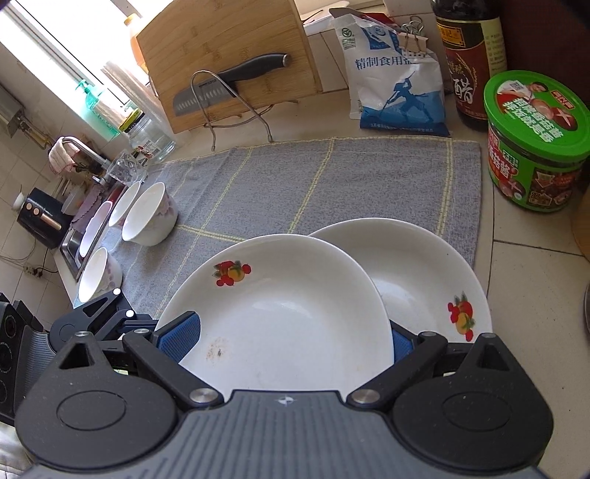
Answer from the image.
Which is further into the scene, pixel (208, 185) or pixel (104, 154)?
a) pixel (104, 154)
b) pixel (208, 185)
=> a
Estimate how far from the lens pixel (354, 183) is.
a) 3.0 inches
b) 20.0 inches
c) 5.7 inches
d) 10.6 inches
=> d
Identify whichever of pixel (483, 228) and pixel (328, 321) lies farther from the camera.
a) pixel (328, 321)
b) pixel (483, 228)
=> b
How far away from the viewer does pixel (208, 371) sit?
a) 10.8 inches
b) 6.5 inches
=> b
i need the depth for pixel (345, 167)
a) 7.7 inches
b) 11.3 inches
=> b
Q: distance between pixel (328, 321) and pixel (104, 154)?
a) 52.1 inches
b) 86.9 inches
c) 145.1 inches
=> a
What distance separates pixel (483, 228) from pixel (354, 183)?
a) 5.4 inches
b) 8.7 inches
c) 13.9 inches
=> a
